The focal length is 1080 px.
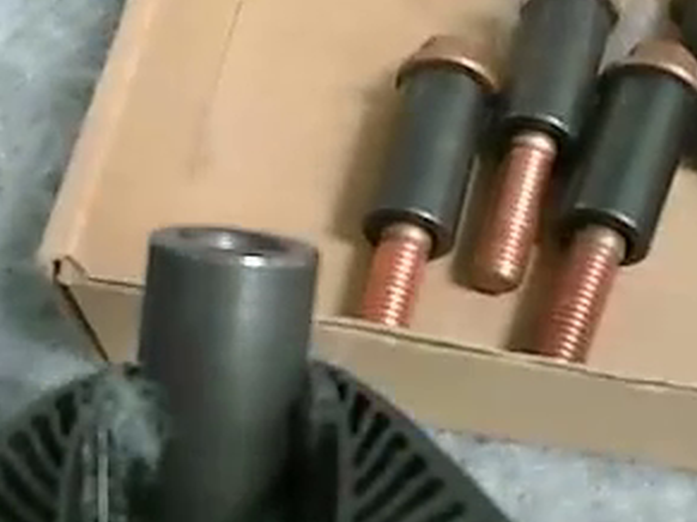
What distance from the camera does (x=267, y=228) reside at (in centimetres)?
20.9

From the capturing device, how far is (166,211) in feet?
0.669

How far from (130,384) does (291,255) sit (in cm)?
2.2

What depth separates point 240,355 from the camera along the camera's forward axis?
11.5cm

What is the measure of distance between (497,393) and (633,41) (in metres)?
0.090

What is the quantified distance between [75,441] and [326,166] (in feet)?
0.388

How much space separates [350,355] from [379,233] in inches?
1.59

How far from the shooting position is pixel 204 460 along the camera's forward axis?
0.115 m

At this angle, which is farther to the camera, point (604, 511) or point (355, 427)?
point (604, 511)

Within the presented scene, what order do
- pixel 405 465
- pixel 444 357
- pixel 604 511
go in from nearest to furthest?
1. pixel 405 465
2. pixel 444 357
3. pixel 604 511

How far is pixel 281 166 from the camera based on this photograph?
0.713ft

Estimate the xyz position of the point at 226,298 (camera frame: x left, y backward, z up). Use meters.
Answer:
(0.013, -0.114, -0.004)

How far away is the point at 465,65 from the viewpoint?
0.681 ft

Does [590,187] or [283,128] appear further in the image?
[283,128]

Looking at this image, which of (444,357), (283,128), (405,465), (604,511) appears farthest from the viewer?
(283,128)

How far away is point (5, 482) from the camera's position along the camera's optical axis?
0.328 feet

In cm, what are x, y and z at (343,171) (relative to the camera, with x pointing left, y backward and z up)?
(0.1, -21.6, 1.8)

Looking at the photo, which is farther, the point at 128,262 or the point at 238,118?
the point at 238,118

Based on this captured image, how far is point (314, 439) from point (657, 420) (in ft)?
0.226

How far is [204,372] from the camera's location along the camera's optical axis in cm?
11.4

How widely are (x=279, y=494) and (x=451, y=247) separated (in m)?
0.088

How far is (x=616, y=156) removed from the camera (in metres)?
0.196

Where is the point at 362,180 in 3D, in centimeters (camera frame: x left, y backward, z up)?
(-0.3, -21.5, 1.6)
